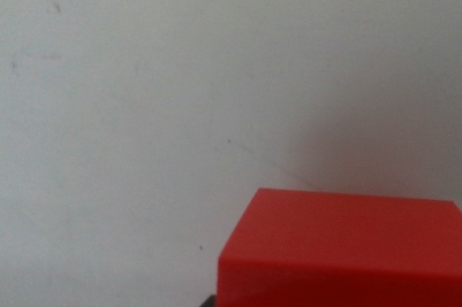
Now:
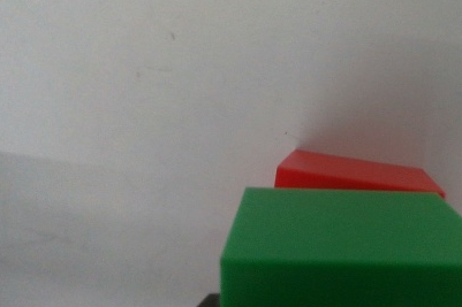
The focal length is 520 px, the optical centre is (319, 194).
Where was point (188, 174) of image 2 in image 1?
[98, 200]
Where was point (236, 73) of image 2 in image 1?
[153, 57]
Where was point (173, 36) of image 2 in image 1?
[58, 8]
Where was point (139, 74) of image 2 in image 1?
[17, 64]
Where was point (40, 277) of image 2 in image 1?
out of view
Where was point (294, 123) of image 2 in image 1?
[239, 126]
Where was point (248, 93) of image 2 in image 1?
[171, 86]
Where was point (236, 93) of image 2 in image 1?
[155, 87]
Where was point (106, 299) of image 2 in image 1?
out of view
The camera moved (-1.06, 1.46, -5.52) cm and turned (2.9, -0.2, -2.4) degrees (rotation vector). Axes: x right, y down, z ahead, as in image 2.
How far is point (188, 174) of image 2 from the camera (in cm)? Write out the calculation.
Match in image 1: (98, 200)
Lens distortion: small
Corrected for the turn = (98, 200) rotated by (-2.9, 0.2, 2.4) degrees = (99, 217)
Parallax in x = 99 − 188 = -89 px
Pixels from centre = 99 − 319 = -220 px
Depth = (focal length × move right − pixels from centre × move ahead) ÷ parallax = (520 × (-1.06) − (-220) × (-5.52)) ÷ (-89) = (-551.2 − 1214.4) ÷ (-89) = -1765.6 ÷ (-89) = 19.8 cm
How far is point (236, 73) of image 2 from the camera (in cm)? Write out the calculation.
Match in image 1: (153, 57)
Lens distortion: small
Corrected for the turn = (153, 57) rotated by (-2.9, 0.2, 2.4) degrees = (162, 78)
Parallax in x = 162 − 236 = -74 px
Pixels from centre = 162 − 319 = -157 px
Depth = (focal length × move right − pixels from centre × move ahead) ÷ parallax = (520 × (-1.06) − (-157) × (-5.52)) ÷ (-74) = (-551.2 − 866.64) ÷ (-74) = -1417.84 ÷ (-74) = 19.2 cm
